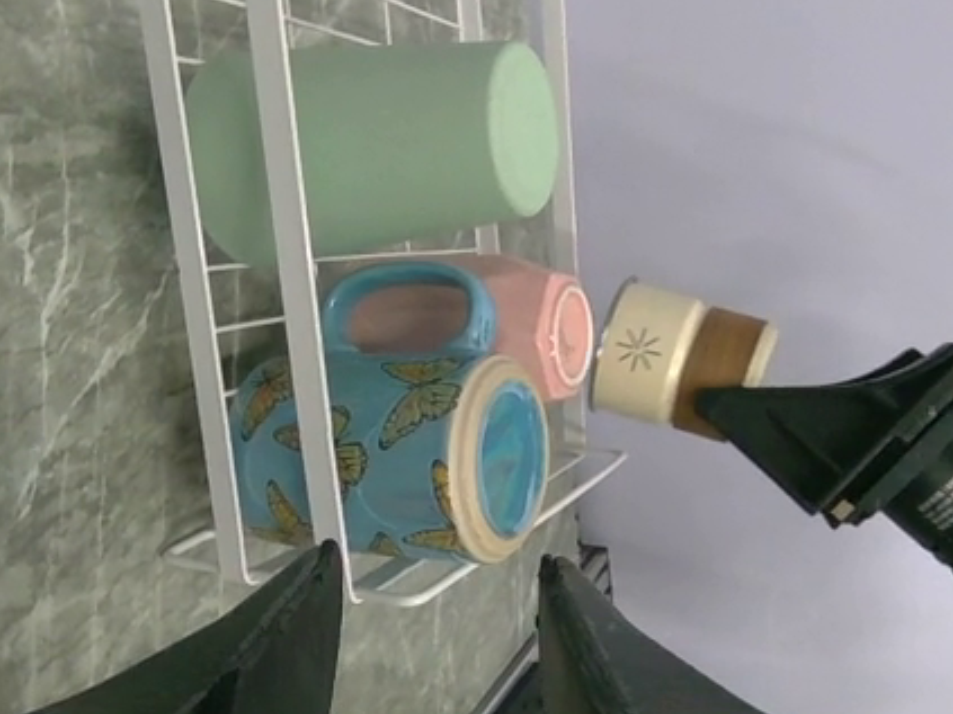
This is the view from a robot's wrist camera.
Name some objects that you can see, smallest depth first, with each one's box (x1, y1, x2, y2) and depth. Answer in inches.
green cup: [187, 43, 559, 266]; 12.1 in
blue butterfly mug: [230, 261, 550, 563]; 12.6 in
pink mug: [342, 255, 595, 401]; 15.3 in

